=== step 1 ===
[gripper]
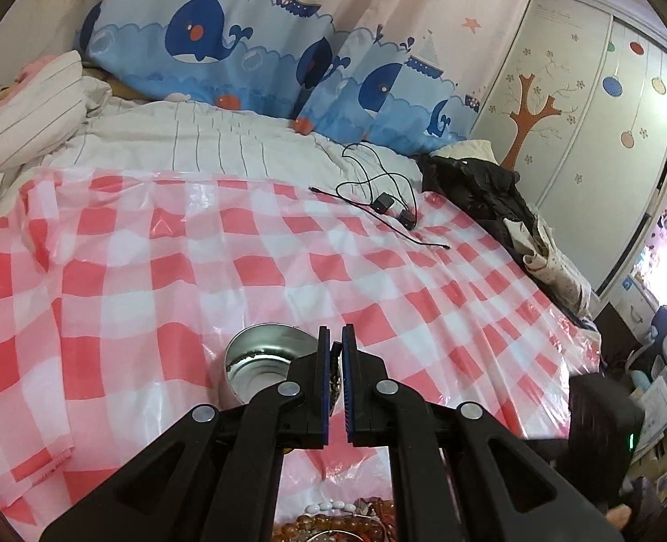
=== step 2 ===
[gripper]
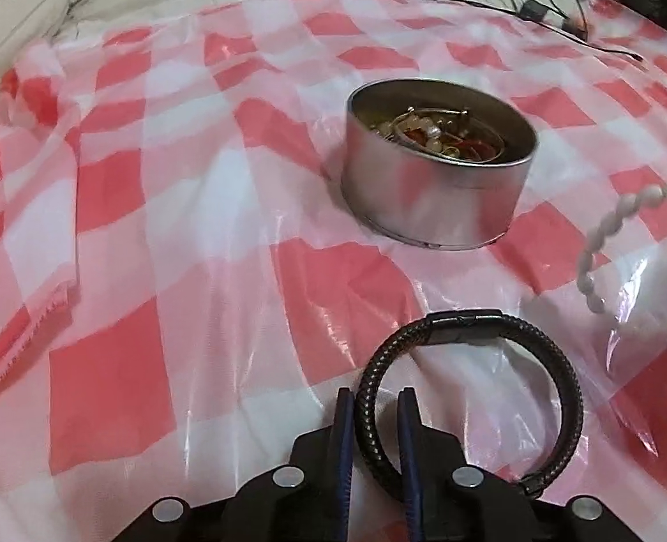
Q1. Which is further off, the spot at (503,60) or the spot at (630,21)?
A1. the spot at (630,21)

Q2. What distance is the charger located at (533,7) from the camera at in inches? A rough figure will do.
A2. 20 inches

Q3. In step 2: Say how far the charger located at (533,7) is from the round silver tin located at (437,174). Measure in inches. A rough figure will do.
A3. 25 inches

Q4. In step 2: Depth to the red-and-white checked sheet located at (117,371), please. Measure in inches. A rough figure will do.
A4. 5 inches

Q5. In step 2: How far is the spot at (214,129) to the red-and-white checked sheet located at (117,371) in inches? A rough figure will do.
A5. 5 inches

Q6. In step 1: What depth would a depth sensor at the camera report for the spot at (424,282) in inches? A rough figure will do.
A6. 17 inches

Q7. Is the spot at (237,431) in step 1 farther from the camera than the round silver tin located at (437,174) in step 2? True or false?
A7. false

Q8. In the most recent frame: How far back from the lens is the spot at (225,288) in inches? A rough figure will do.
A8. 5 inches

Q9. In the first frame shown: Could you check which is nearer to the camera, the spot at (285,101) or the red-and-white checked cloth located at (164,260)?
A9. the red-and-white checked cloth located at (164,260)

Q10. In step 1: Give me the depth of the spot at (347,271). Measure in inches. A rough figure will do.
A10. 16 inches

